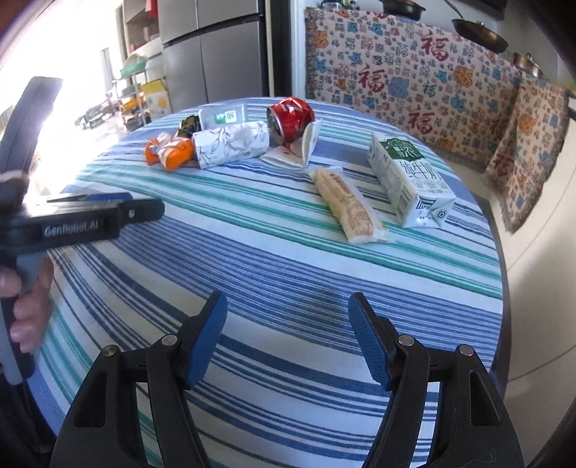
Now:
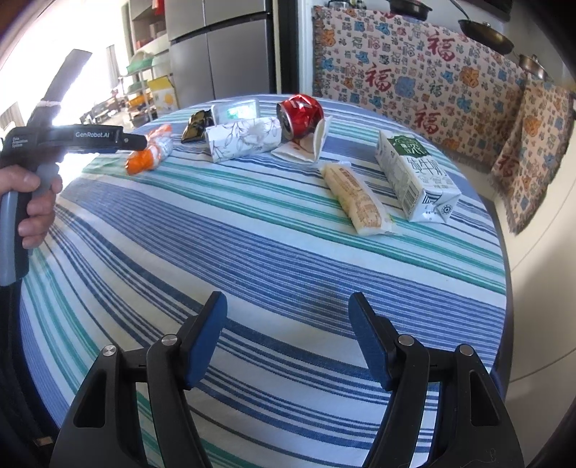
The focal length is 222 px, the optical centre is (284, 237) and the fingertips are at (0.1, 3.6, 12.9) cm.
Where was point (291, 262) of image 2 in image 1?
[281, 273]
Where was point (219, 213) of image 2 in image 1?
[208, 222]
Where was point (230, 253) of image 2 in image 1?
[218, 264]
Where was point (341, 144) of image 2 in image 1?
[333, 148]
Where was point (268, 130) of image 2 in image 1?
[256, 134]
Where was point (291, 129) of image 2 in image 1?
[281, 133]
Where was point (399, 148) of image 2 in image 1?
[392, 151]
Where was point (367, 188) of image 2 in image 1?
[358, 194]
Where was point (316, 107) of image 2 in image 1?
[307, 110]
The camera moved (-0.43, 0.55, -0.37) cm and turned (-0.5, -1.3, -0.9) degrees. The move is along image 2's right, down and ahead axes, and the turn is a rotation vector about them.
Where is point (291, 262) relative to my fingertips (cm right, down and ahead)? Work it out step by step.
Match in image 1: (281, 273)
Lens distortion: small
Without the rotation = (281, 273) rotated by (0.5, 1.3, 0.9) degrees = (285, 271)
Disparity in y = 271 - 262 = 9 px, too small to triangulate
Depth: about 14.9 cm
Right of the camera = (x - centre x) * depth / focal length = (291 - 284) * 14.9 / 222 = 0.5 cm
Down from the camera = (y - centre y) * depth / focal length = (262 - 237) * 14.9 / 222 = 1.7 cm
Offset = (right, down, depth) - fingertips = (0.5, 1.7, 14.9) - (0.1, 3.6, 12.9) = (0.4, -1.9, 2.0) cm
Between the fingers? no
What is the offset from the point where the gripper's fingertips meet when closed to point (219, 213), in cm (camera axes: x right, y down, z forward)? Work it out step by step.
Match in image 1: (208, 222)
Lens distortion: small
Without the rotation = (208, 222) rotated by (0.5, 1.3, 0.9) degrees = (214, 219)
Disparity in y = 219 - 213 = 6 px, too small to triangulate
Depth: about 18.1 cm
Right of the camera: about -5.5 cm
Down from the camera: about -2.1 cm
Offset = (right, down, depth) - fingertips = (-5.5, -2.1, 18.1) - (0.1, 3.6, 12.9) = (-5.6, -5.7, 5.2) cm
Between the fingers? no
